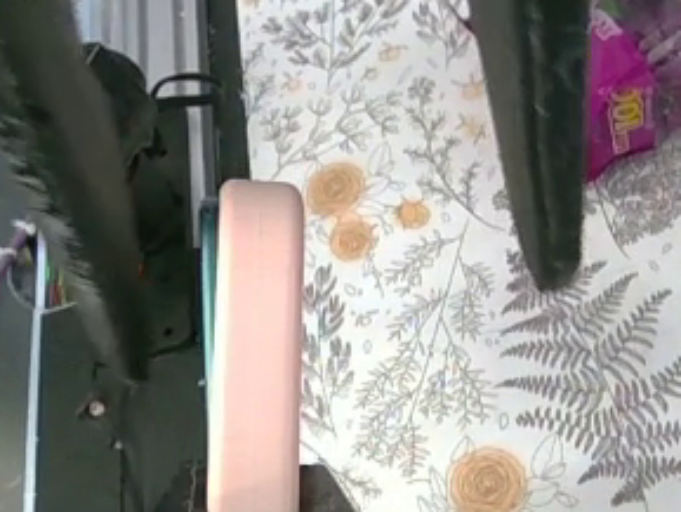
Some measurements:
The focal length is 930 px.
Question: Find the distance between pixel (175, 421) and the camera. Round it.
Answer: 54cm

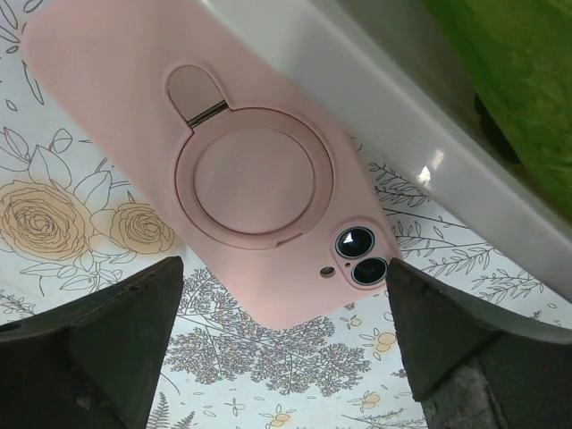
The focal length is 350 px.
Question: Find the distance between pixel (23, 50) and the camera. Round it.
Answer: 10cm

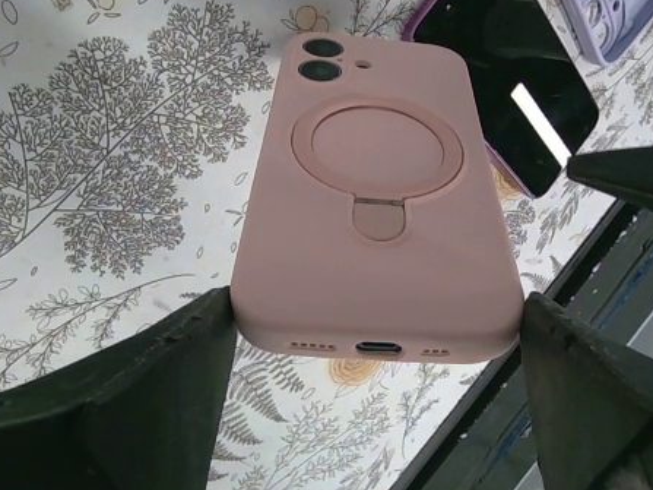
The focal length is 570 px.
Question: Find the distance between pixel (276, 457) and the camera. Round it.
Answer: 34cm

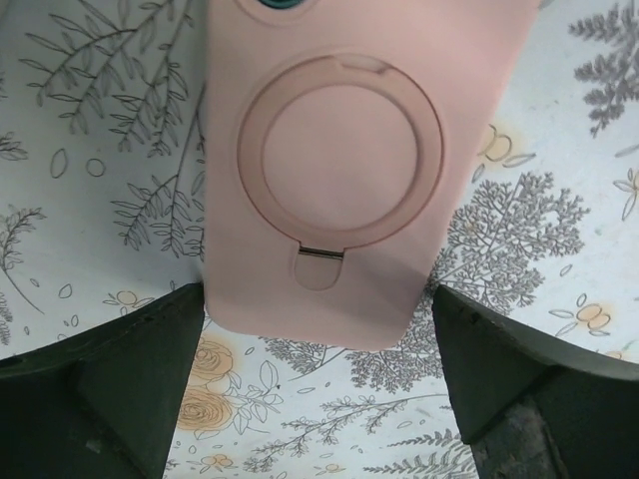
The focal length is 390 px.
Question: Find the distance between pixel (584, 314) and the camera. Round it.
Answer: 16cm

